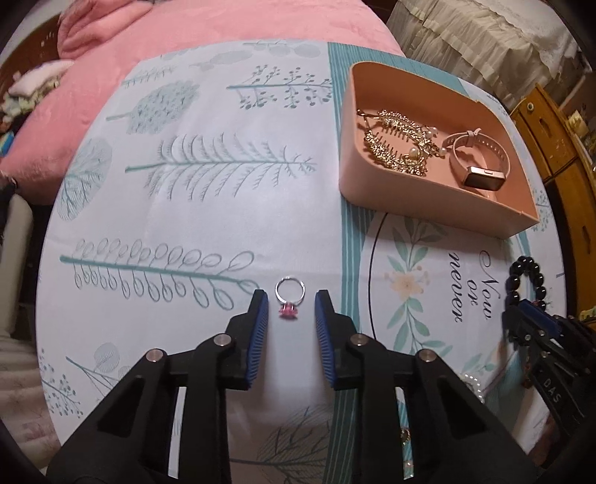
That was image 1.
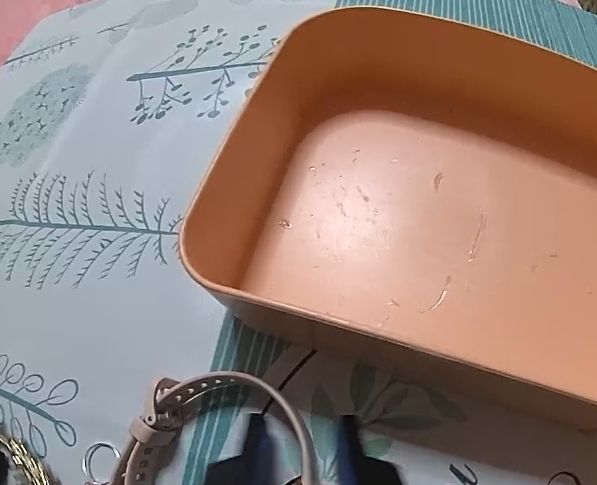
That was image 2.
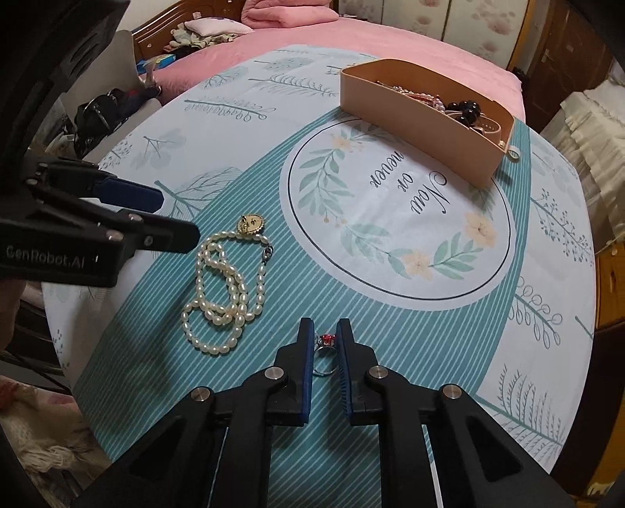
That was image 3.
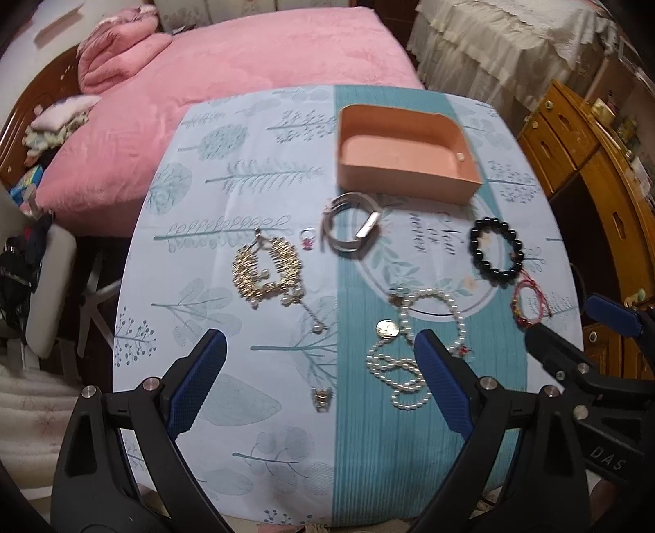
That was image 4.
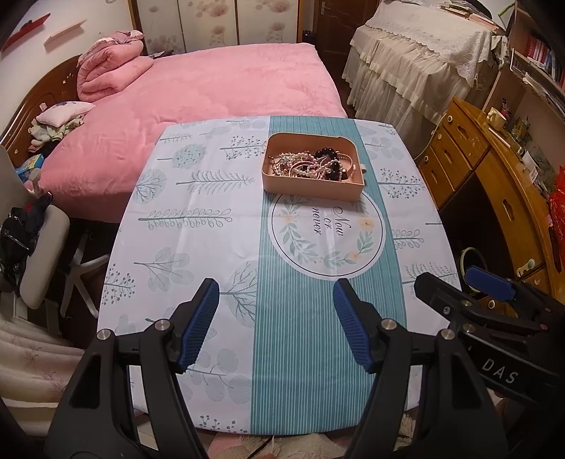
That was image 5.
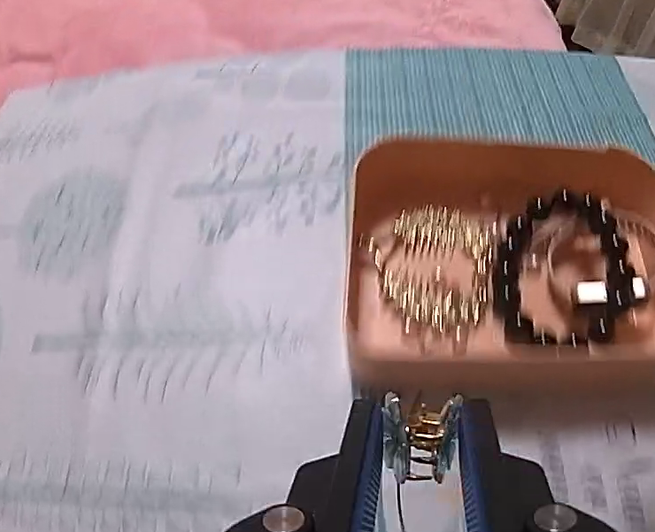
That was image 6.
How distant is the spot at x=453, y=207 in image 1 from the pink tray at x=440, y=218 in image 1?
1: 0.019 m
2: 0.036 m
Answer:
1
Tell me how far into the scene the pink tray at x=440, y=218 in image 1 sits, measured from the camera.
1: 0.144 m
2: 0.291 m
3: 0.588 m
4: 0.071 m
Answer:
1
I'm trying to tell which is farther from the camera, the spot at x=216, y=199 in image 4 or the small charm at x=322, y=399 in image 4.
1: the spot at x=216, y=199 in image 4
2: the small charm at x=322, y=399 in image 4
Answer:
1
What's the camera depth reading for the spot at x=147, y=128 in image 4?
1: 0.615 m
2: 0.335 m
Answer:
1
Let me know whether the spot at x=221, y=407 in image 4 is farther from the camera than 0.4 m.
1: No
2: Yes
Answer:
1
